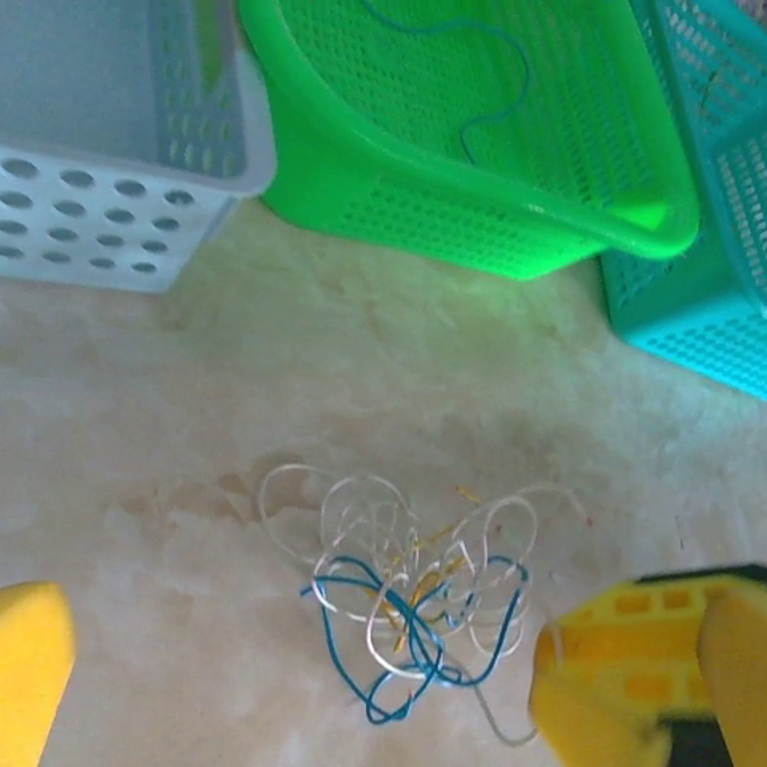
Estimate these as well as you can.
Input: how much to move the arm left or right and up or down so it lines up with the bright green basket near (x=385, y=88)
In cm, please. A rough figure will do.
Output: left by 0 centimeters; up by 7 centimeters
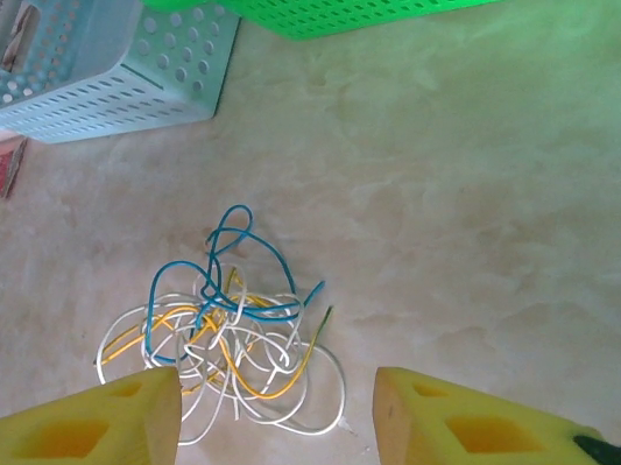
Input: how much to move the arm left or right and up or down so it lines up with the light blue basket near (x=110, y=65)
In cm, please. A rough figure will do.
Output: left by 9 centimeters; up by 4 centimeters
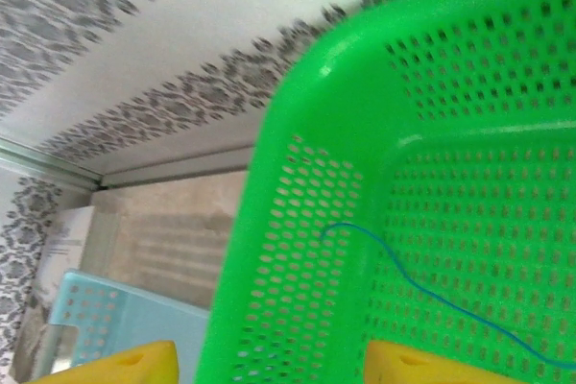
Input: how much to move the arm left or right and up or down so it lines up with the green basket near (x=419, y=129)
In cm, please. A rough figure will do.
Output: right by 10 centimeters; up by 1 centimeter
